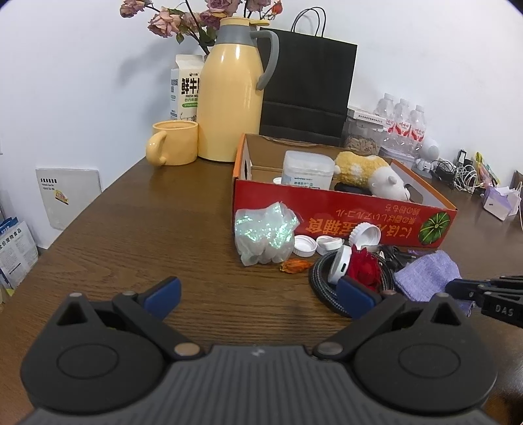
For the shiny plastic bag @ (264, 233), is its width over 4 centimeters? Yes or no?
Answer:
yes
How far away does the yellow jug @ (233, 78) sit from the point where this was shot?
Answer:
Roughly 0.412 meters from the viewpoint.
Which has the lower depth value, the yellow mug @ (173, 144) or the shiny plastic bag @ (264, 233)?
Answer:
The shiny plastic bag is nearer.
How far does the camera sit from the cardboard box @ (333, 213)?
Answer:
Approximately 0.272 meters.
